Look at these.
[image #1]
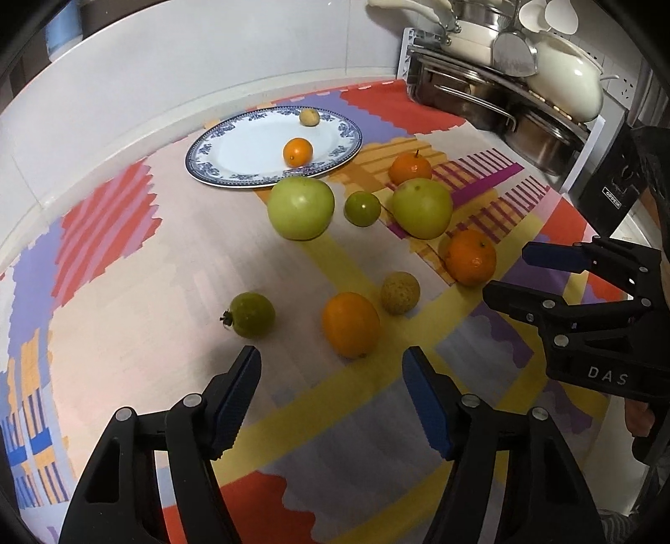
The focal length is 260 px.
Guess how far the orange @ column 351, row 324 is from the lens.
About 13.6 cm.

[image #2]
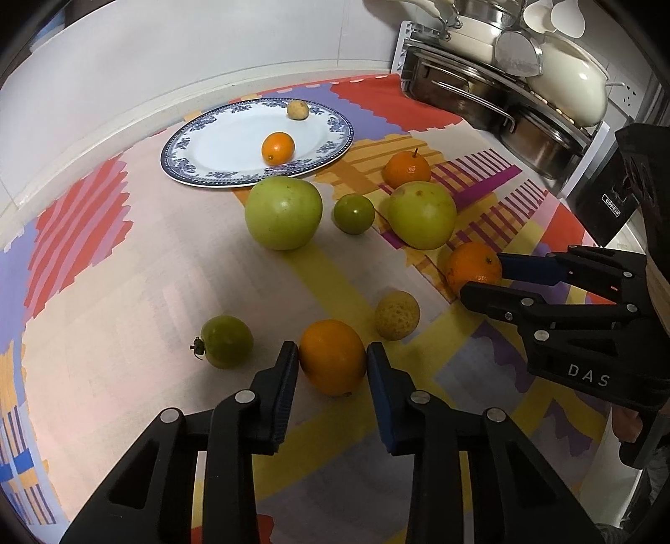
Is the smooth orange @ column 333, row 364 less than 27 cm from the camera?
Yep.

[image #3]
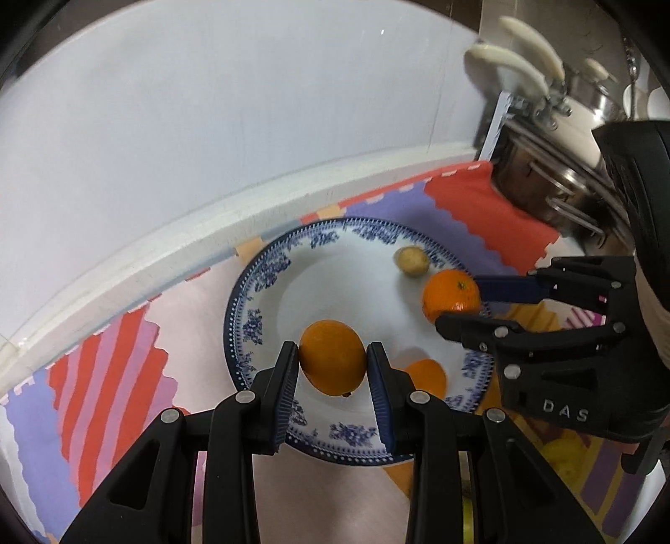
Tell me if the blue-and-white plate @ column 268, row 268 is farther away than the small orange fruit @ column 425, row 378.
Yep.

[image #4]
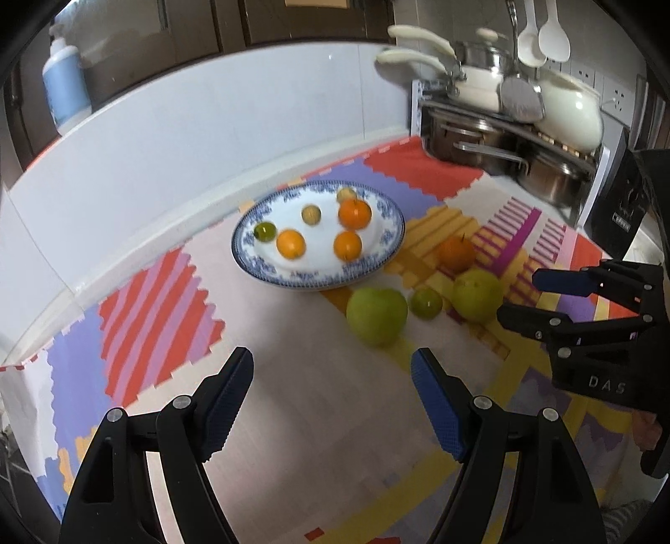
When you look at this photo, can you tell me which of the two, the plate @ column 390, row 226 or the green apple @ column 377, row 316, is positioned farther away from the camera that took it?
The plate.

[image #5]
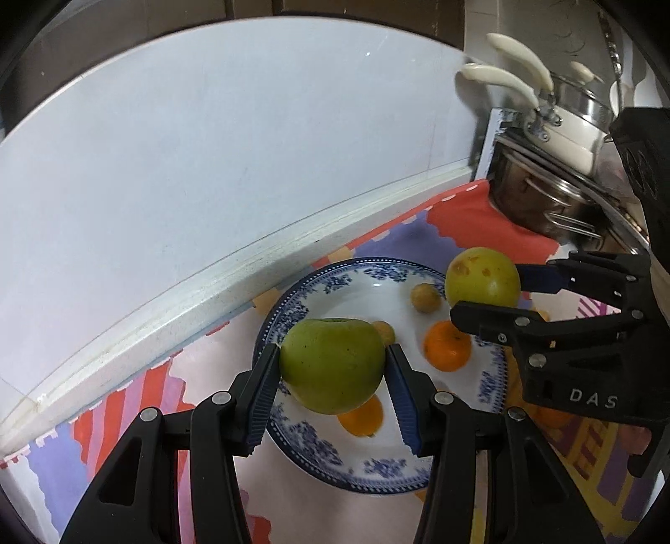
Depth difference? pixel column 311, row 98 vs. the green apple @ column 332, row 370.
About 6.3 cm.

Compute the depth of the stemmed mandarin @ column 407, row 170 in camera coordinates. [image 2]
About 19.8 cm.

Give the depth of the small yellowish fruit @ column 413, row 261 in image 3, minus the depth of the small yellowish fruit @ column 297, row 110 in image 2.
-4.8 cm.

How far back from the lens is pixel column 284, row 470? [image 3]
About 13.5 cm.

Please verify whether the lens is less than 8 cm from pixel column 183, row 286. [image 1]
Nope.

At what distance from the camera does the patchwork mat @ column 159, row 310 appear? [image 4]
About 26.3 cm.

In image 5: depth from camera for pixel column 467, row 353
About 18.1 cm.

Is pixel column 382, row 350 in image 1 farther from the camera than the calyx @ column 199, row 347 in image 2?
Yep.

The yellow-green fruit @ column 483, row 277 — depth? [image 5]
About 12.4 cm.

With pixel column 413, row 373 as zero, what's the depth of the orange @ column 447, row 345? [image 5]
About 8.7 cm.

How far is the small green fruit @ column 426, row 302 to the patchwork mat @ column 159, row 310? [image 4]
About 29.7 cm.

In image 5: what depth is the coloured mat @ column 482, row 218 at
About 33.6 cm.

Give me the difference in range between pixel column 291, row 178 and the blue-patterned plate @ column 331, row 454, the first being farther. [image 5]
About 5.1 cm.

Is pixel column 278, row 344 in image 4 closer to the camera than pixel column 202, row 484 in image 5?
Nope.

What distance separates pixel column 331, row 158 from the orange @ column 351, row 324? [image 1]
About 19.2 cm.

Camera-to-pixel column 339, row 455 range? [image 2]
About 11.2 cm.

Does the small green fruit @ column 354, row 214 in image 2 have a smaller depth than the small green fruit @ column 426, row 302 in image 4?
Yep.

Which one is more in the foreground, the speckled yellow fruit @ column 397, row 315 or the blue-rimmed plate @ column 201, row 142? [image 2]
The speckled yellow fruit.

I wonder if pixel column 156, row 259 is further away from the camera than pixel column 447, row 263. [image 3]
Nope.

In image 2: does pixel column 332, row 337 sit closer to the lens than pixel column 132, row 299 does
Yep.

